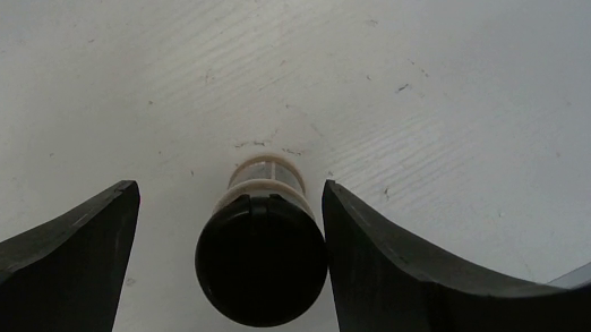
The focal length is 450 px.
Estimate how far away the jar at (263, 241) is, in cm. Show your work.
True size ≈ 3.8 cm
Edges: (212, 216), (326, 273)
Size in the image = √((326 - 212)² + (273 - 216)²) = 127 px
Distance = focal length · true size / size in the image = 450 · 3.8 / 127 = 13.5 cm
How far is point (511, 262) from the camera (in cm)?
23.3
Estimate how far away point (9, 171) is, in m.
0.244
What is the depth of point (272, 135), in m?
0.234
